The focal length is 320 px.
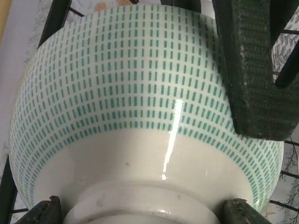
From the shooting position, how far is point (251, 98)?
0.086 m

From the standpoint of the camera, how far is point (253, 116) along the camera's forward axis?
88mm

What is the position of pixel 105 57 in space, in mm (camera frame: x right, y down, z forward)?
(-13, -16, 91)

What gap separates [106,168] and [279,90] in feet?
0.170

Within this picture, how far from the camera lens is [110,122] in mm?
88

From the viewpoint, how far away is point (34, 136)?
98 millimetres

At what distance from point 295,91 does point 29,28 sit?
42.3cm

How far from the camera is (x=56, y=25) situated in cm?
22.7

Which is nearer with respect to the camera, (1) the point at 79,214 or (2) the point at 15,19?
(1) the point at 79,214

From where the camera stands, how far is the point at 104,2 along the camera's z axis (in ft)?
1.283

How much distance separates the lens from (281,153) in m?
0.113

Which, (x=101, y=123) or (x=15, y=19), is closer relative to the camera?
(x=101, y=123)

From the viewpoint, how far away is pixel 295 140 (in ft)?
0.946

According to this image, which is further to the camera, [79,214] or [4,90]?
[4,90]

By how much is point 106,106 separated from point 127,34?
2.2 centimetres

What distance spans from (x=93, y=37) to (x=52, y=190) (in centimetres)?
4.8

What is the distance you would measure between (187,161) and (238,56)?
31mm

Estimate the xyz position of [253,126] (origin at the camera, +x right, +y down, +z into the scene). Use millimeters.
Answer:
(28, 4, 89)

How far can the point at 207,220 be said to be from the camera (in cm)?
8.3

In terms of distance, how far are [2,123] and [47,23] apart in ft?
0.863

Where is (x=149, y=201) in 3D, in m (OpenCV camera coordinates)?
(0.000, 0.022, 0.078)
